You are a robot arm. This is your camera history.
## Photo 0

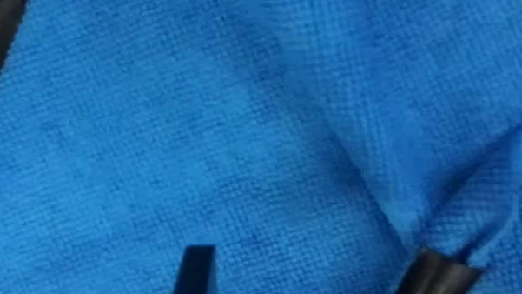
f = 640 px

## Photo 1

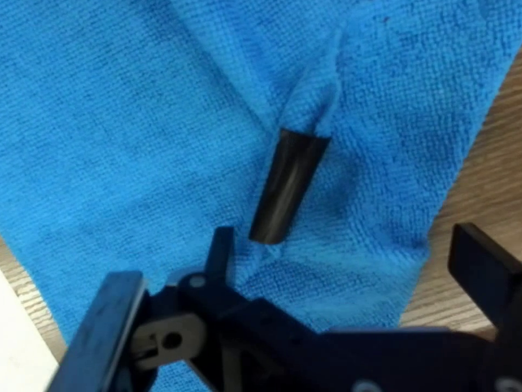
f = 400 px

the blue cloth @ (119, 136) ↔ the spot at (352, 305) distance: 5in
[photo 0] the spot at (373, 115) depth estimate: 7in
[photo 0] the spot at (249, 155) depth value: 7in
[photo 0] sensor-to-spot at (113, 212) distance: 7in
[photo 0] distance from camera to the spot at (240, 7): 7in
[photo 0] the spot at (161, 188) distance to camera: 7in
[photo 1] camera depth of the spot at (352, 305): 7in
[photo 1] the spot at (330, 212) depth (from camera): 6in
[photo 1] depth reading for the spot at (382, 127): 6in
